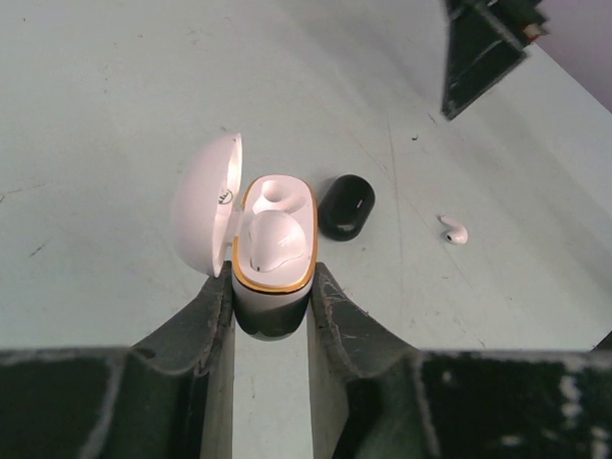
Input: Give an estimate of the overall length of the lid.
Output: 3.7 centimetres.
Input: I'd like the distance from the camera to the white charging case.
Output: 10.8 centimetres.
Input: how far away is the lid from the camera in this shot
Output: 10.8 centimetres.
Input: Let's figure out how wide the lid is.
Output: 1.5 centimetres.
